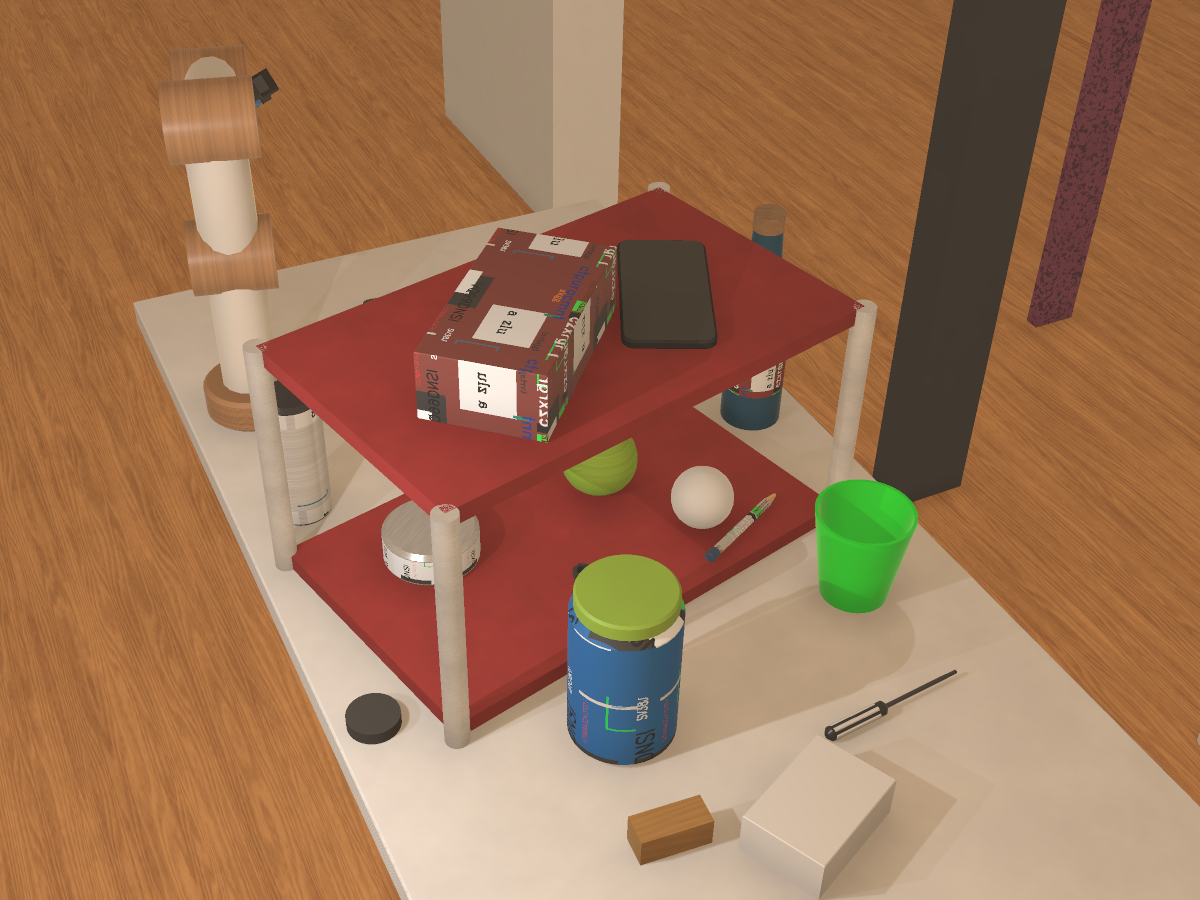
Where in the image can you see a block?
(670, 829)

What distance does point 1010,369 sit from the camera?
314.7 cm

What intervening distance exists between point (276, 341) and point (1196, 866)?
2.637 ft

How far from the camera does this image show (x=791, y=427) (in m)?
1.512

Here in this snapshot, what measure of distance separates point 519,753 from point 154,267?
2496 millimetres

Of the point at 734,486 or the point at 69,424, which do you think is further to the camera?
the point at 69,424

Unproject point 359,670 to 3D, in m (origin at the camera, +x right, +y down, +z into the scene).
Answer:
(-0.198, 0.182, 1.240)

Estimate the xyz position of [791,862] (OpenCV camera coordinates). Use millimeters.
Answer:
(136, 294, 1073)

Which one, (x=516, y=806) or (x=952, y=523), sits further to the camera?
(x=952, y=523)

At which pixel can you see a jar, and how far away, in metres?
(624, 659), 1.088 metres

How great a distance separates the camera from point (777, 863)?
1.085 metres

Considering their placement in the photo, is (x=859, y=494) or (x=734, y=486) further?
(x=734, y=486)

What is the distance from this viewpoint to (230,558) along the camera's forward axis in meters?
2.643

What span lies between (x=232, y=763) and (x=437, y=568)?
1.359m

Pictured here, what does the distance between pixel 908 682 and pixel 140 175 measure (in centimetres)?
298.1

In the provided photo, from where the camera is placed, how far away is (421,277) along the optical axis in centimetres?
172.0

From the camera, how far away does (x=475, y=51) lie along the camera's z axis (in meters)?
3.693

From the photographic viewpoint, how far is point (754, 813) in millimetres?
1086

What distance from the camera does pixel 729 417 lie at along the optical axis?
150.9cm
